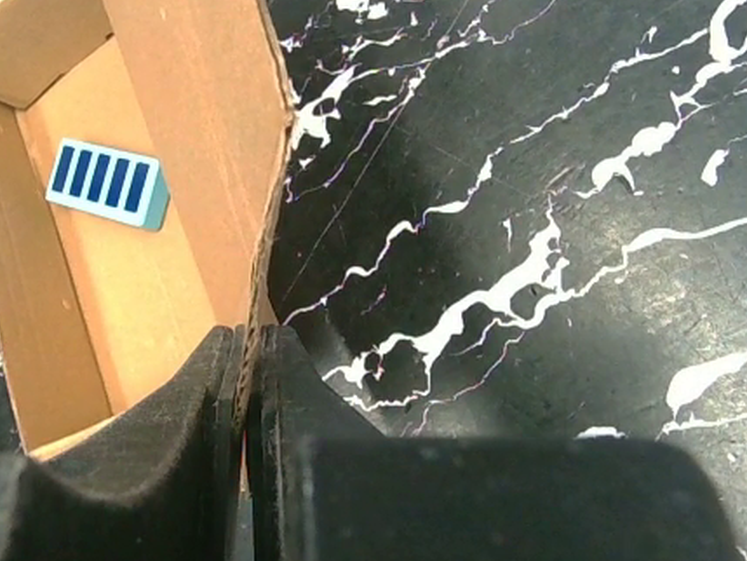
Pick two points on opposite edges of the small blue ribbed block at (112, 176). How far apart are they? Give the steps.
Actual size ≈ 2.9 cm
Edge pixels: (102, 215), (120, 150)
Size in pixels = √((120 − 102)² + (215 − 150)²) = 67 px
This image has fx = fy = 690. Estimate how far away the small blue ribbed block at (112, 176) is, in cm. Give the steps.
Distance from the camera = focal length × actual size ÷ size in pixels = 690 × 2.9 ÷ 67 = 29.9 cm
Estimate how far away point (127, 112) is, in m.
0.306
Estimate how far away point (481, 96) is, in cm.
24.1
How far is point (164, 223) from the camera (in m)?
0.289
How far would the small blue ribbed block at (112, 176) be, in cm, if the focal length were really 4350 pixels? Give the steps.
Distance from the camera = focal length × actual size ÷ size in pixels = 4350 × 2.9 ÷ 67 = 188.3 cm
